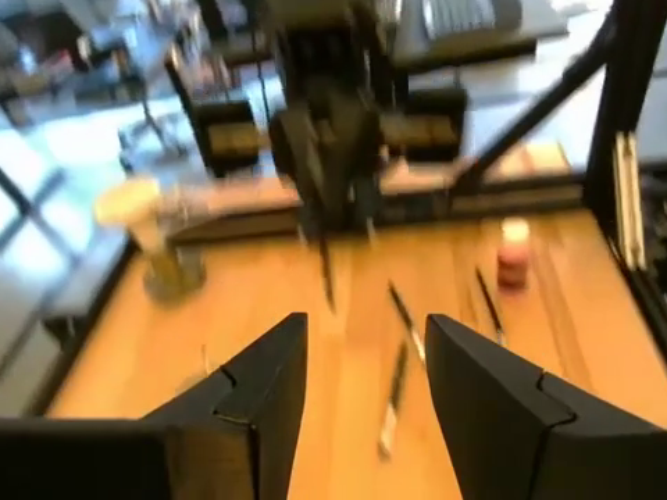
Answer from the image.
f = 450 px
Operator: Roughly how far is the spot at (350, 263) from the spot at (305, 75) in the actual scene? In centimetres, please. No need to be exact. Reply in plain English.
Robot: Around 37 cm.
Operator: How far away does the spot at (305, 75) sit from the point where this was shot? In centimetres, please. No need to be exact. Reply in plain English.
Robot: Roughly 30 cm.
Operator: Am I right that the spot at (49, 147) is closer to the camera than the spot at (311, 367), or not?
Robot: no
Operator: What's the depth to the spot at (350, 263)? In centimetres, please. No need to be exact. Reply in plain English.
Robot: Roughly 65 cm from the viewpoint.
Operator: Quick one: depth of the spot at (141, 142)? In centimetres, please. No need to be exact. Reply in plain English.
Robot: It's 306 cm away.
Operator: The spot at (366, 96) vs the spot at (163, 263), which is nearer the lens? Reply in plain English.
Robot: Going with the spot at (366, 96).
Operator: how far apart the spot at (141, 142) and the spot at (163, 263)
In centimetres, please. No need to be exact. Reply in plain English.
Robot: Looks like 274 cm.
